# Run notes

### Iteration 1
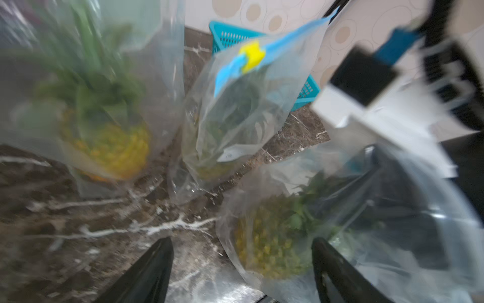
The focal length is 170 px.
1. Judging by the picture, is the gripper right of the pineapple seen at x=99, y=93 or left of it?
right
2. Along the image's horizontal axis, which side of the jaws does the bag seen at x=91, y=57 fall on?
left
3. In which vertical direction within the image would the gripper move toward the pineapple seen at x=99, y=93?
up
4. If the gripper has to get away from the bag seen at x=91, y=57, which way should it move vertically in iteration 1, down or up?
down
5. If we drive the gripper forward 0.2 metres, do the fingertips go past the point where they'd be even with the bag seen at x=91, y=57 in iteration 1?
yes

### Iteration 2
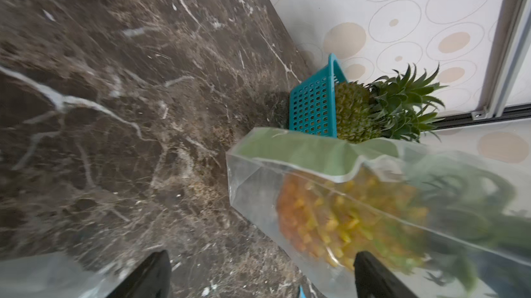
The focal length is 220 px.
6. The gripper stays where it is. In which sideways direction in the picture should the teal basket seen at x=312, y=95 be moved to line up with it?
left
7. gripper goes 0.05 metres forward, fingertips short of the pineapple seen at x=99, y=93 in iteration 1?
yes
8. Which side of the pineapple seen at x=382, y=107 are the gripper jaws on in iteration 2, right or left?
left
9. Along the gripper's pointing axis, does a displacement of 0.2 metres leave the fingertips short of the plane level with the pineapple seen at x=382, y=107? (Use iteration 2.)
yes
